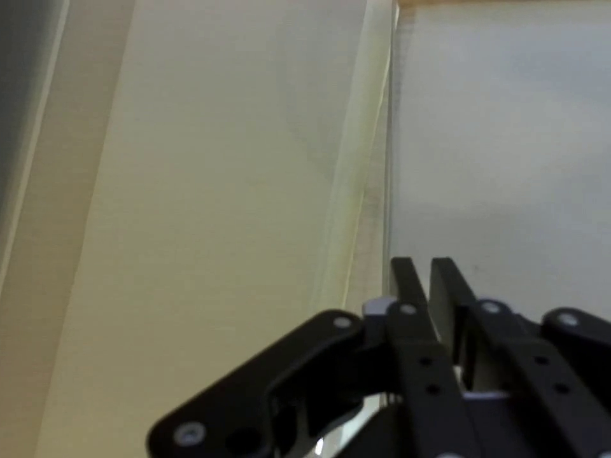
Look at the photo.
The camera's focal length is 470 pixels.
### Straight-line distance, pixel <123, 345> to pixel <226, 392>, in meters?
0.188 m

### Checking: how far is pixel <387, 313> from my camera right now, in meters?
0.126 m

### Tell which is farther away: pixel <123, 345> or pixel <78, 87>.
pixel <78, 87>

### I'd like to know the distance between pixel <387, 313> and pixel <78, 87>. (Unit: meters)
0.278 m

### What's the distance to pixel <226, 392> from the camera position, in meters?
0.096 m

